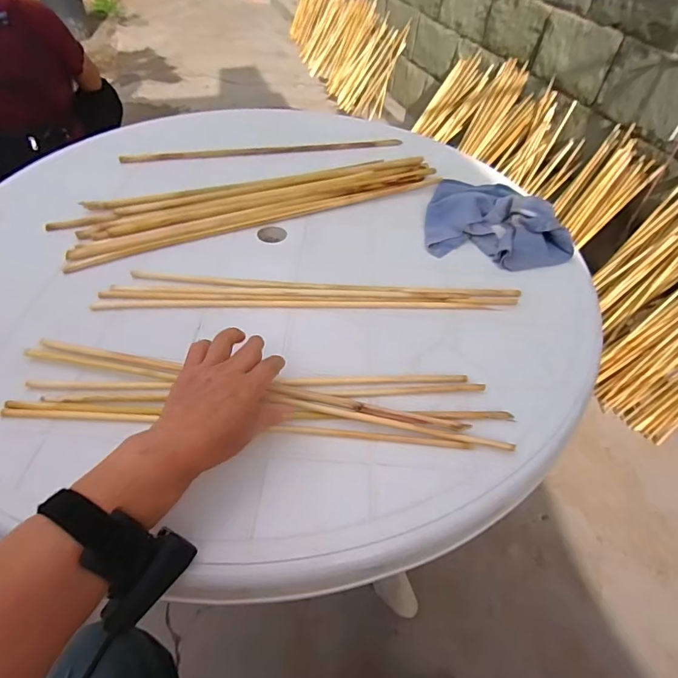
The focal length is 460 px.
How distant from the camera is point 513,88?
5.096 feet

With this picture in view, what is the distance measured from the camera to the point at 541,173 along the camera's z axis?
58.51 inches

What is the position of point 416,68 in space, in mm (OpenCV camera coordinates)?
(358, -1250, 2111)

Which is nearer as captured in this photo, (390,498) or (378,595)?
(390,498)

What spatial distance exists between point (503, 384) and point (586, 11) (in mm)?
1353

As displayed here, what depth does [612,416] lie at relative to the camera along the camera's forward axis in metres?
1.224

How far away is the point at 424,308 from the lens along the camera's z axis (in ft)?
1.811

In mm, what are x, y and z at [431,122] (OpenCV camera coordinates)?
(374, -877, 1844)

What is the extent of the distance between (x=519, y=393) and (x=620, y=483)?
858 millimetres

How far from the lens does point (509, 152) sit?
62.19 inches

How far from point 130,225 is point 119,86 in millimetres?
2171

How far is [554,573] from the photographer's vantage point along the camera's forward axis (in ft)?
3.171

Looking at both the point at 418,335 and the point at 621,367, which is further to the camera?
the point at 621,367

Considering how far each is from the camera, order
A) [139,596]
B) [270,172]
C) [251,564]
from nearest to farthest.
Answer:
1. [139,596]
2. [251,564]
3. [270,172]

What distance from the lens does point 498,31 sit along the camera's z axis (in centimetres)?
156.8

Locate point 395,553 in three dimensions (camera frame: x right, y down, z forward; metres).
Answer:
(0.046, 0.177, 0.376)

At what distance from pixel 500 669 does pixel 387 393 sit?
73.7 centimetres

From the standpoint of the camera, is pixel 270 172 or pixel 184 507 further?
pixel 270 172

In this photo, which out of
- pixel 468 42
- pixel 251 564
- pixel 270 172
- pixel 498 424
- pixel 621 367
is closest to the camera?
pixel 251 564

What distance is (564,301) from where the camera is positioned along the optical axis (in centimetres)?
57.6

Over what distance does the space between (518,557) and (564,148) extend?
119.5 cm

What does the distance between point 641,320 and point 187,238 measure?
3.811ft

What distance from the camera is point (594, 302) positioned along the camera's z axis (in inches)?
22.87
